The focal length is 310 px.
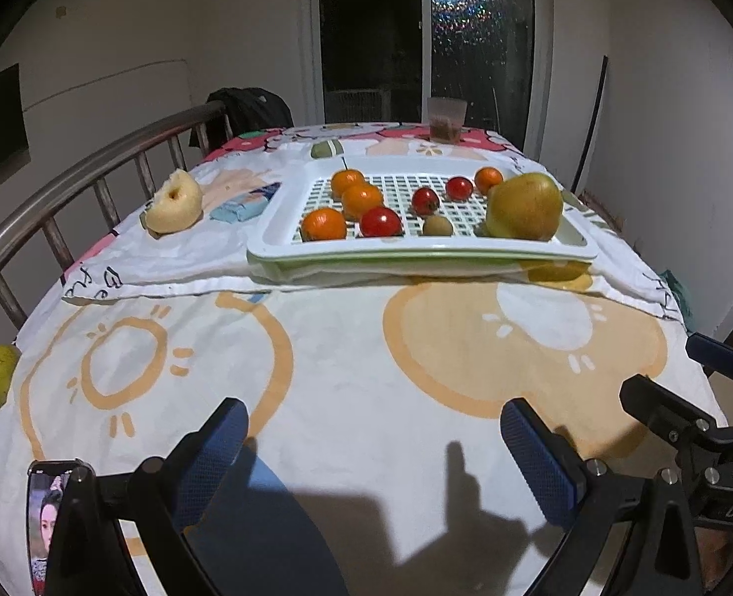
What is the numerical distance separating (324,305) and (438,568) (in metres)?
0.19

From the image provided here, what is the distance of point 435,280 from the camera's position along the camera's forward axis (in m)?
0.24

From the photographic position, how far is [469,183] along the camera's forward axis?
1.070ft

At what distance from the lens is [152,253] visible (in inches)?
11.47

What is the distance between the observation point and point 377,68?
1665 mm

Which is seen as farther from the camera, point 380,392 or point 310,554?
point 380,392

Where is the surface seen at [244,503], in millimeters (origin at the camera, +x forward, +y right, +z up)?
(118, -62, -101)

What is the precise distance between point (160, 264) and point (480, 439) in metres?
0.31

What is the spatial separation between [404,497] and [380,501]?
0.01 metres

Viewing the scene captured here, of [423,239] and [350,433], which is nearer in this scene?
[350,433]

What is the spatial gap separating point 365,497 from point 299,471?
0.04m

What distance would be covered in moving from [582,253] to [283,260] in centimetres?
24.6

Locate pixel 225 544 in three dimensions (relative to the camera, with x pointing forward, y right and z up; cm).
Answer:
(9.9, -6.9, -11.7)

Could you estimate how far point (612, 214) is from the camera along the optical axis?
56.93 inches

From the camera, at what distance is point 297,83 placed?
1.66 metres

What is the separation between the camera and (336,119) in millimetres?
1974

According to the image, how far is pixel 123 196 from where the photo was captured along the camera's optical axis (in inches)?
51.94

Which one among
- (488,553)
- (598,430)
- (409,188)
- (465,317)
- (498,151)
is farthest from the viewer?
(498,151)

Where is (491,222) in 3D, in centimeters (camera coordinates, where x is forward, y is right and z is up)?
(25.0, 11.1, 6.8)

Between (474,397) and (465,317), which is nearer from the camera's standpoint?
(474,397)

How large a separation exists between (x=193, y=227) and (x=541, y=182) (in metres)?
0.38

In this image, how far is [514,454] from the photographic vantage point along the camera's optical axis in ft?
0.30

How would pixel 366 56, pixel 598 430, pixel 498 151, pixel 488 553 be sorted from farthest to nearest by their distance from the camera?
pixel 366 56 > pixel 498 151 > pixel 598 430 > pixel 488 553
